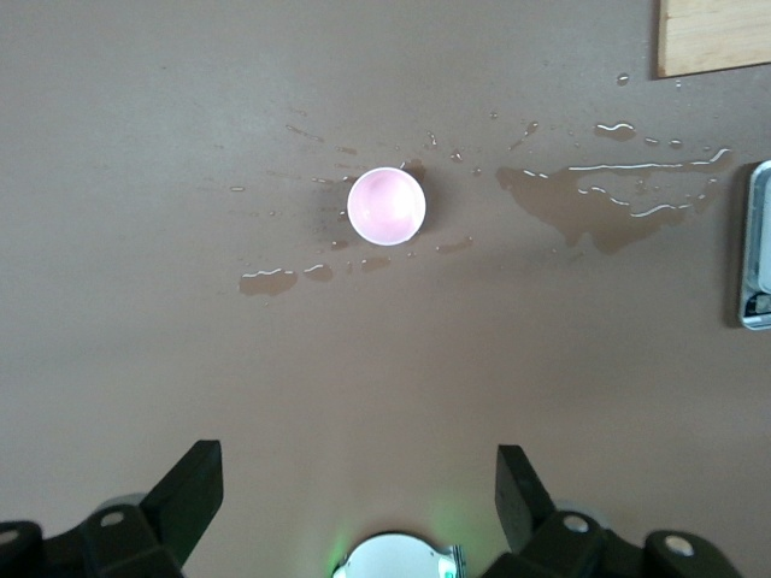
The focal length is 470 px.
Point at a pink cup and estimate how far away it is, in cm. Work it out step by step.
Pixel: (387, 199)
Edge pixels: (386, 167), (386, 245)
Size in the image = 245 − 167 = 78 px
True size ≈ 7.7 cm
Distance from the camera = focal length × true size ÷ size in the image = 470 × 7.7 ÷ 78 = 46.4 cm
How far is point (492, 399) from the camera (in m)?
0.627
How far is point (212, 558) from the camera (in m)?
0.716
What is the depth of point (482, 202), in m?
0.543
